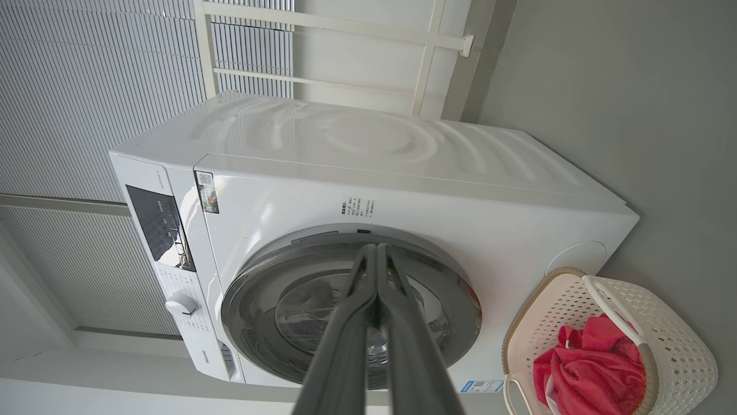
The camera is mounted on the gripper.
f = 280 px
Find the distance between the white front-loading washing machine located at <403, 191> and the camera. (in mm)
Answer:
401
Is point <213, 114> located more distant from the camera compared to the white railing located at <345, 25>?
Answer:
Nope.
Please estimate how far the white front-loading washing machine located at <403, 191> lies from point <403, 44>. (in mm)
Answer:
942
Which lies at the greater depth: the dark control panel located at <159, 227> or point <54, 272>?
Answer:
point <54, 272>
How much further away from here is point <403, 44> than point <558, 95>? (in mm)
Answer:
456
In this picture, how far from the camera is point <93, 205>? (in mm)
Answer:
1501
